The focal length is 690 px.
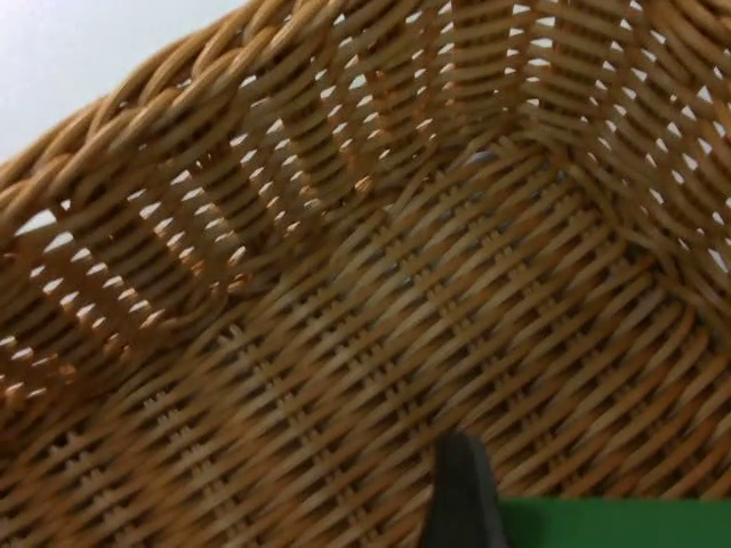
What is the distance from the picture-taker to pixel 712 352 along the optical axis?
17.4cm

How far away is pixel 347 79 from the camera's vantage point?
15.9 cm

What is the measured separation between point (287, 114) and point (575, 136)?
0.078m

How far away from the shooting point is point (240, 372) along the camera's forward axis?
179 mm

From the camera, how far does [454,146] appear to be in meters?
0.190

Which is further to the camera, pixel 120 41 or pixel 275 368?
pixel 120 41

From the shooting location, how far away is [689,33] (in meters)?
0.148

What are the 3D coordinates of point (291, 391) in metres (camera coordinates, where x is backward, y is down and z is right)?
(-0.178, 0.025, -0.019)

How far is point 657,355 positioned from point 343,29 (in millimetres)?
108

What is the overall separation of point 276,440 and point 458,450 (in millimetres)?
75

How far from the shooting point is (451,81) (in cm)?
17.6

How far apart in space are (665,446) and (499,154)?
8.5 cm

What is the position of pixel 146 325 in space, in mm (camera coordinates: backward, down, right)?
(-175, 8, -54)

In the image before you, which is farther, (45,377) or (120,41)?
(120,41)

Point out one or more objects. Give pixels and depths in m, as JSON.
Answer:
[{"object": "basket wall", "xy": [230, 218], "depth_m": 0.168}]

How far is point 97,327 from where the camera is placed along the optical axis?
0.167 metres

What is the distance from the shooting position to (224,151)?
0.154m

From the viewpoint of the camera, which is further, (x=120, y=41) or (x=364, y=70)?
(x=120, y=41)
